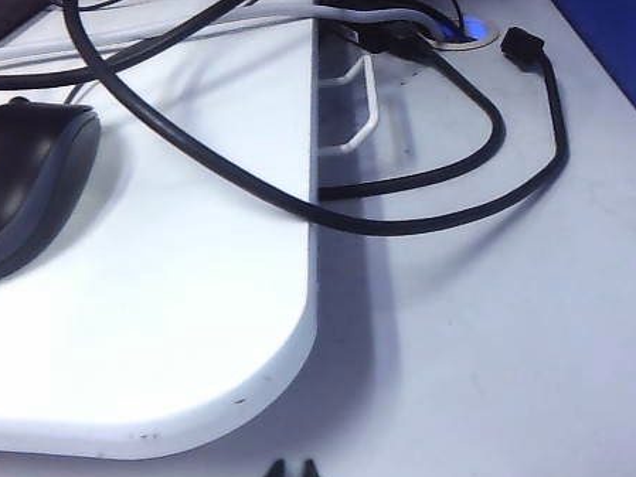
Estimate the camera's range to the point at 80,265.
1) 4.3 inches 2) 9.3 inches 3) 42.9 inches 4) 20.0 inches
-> 2) 9.3 inches
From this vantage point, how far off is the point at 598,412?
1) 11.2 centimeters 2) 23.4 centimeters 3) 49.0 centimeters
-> 2) 23.4 centimeters
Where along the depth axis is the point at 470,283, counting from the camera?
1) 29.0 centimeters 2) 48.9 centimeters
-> 1) 29.0 centimeters
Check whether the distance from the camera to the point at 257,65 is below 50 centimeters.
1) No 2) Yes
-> 2) Yes
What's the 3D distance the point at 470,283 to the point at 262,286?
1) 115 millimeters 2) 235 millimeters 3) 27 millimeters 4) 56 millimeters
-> 1) 115 millimeters
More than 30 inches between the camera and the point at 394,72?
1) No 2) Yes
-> 1) No
